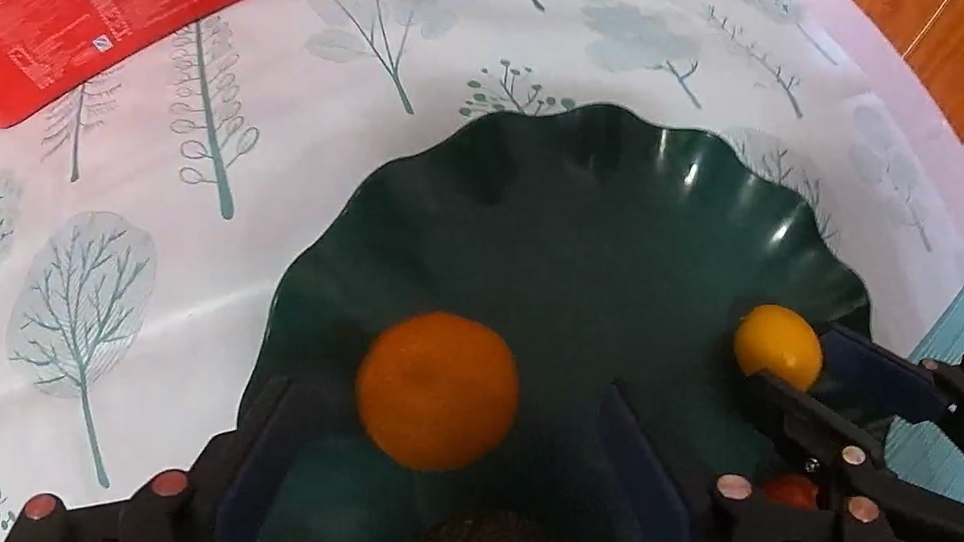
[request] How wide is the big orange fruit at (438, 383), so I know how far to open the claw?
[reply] It's about 1.8 in across.
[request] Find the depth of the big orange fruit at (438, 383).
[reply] Roughly 4.9 in from the viewpoint.
